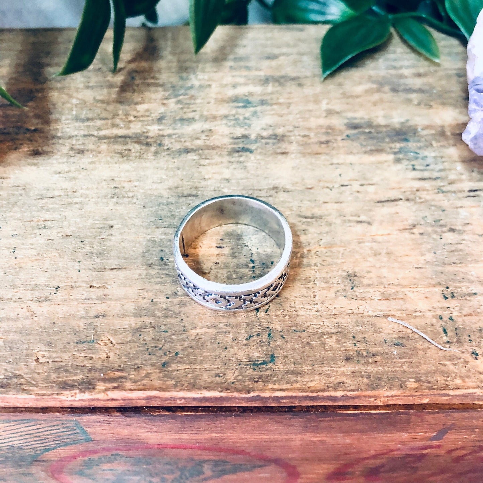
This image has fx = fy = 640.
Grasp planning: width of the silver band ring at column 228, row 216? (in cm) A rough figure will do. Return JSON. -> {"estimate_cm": 2}
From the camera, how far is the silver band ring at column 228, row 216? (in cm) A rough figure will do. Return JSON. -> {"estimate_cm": 12}
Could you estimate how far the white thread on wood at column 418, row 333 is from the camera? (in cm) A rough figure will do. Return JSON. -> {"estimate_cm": 11}
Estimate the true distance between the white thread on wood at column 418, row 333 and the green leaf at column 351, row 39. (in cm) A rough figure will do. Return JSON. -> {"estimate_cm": 7}
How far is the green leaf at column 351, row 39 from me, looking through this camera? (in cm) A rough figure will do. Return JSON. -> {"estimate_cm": 14}
